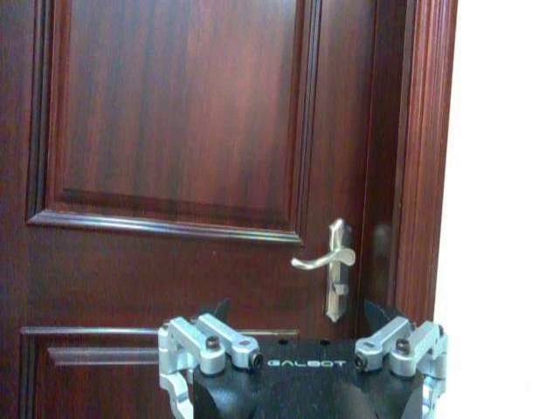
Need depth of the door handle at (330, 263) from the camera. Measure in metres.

0.529 metres.

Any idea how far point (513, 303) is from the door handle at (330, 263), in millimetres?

333 millimetres.

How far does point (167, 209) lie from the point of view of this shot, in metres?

0.497 metres.

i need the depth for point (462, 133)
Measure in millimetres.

480 millimetres.

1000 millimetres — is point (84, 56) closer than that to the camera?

Yes.

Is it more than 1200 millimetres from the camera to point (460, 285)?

No.

